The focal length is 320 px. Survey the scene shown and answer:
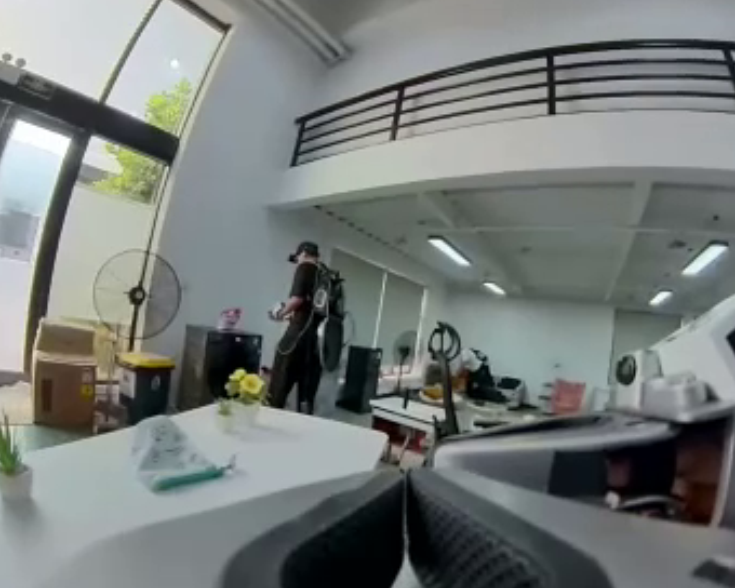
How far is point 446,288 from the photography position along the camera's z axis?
6.697 m

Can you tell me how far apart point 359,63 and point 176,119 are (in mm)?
2333

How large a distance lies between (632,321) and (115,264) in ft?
25.278

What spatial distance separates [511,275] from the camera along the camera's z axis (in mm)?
5505

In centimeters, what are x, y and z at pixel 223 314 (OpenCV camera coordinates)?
(-144.0, 19.6, 314.8)

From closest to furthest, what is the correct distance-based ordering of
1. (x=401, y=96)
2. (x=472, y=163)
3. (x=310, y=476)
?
(x=310, y=476) < (x=472, y=163) < (x=401, y=96)

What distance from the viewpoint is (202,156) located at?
3198 millimetres

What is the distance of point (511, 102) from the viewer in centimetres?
240.9

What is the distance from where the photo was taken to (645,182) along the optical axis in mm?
1832

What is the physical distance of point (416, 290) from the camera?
6.538m

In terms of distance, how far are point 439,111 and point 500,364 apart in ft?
15.921

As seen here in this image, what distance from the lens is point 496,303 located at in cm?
621.9

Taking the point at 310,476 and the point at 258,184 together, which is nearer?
the point at 310,476

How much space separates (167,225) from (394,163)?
2294mm

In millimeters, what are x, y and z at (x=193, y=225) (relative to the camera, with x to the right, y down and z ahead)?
(-1813, -715, 3199)

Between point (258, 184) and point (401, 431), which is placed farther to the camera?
point (258, 184)

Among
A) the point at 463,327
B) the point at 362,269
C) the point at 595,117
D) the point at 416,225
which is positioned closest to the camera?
the point at 595,117

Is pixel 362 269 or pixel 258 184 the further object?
pixel 362 269

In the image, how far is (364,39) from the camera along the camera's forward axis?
3750 millimetres

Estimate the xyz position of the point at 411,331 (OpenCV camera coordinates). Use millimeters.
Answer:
(890, 765, 6473)

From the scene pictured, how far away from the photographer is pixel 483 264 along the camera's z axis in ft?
16.212

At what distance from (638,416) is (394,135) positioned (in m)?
3.457

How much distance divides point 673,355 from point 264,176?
4.175m
